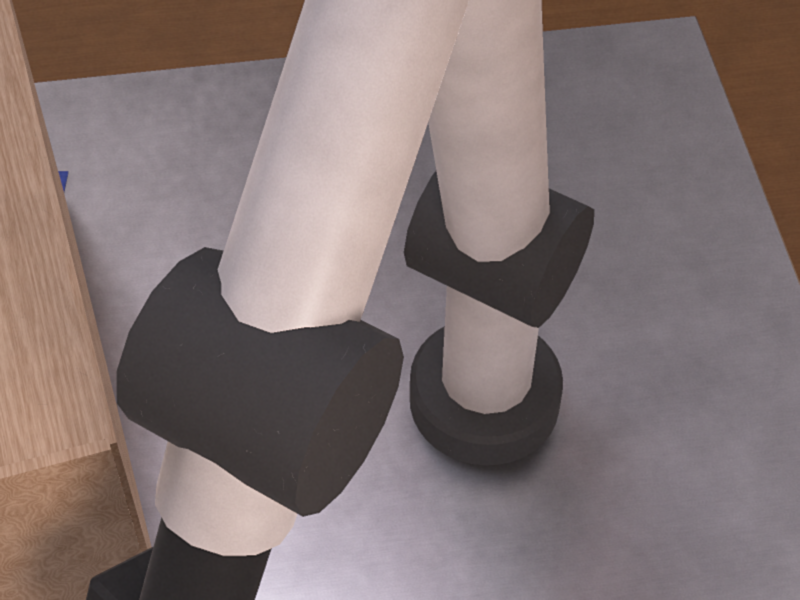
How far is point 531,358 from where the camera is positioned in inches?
38.22

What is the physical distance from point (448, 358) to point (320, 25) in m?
0.440

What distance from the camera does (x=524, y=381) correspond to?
982mm

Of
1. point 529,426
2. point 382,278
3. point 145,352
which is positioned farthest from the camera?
point 382,278

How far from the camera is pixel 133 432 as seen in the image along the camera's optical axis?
40.35 inches

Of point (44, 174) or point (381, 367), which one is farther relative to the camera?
point (44, 174)

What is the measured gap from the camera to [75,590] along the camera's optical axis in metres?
0.797

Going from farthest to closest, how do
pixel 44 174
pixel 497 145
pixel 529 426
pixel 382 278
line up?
1. pixel 382 278
2. pixel 529 426
3. pixel 44 174
4. pixel 497 145

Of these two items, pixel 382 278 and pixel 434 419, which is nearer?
pixel 434 419

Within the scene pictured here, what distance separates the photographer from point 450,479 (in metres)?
1.004

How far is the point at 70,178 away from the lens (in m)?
1.164

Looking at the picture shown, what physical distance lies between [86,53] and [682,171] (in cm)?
118.2

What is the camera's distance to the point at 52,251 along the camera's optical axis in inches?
30.47

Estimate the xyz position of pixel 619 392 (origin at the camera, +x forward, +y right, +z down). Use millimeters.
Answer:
(1046, 155, 65)

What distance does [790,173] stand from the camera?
198.2 cm

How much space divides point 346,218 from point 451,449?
458mm

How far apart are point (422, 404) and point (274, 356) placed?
0.444m

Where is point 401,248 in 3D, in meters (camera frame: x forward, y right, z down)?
(1.123, 0.001, -0.039)

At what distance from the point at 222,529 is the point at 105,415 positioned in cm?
13.2

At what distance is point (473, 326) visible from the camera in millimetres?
919

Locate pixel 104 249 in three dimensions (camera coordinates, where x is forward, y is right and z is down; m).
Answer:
(1.121, -0.224, -0.038)

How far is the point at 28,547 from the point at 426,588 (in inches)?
11.74
